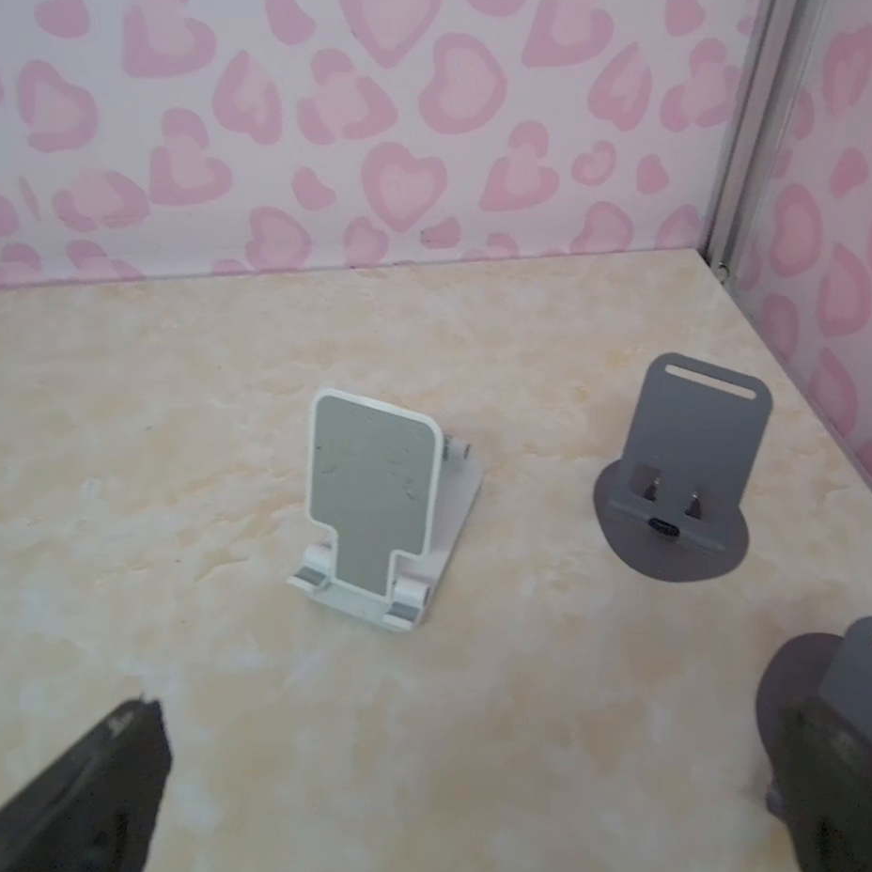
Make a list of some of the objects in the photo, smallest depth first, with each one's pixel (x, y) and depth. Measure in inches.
- white phone stand: [392, 495], 11.4 in
- gray phone stand: [668, 507], 12.3 in

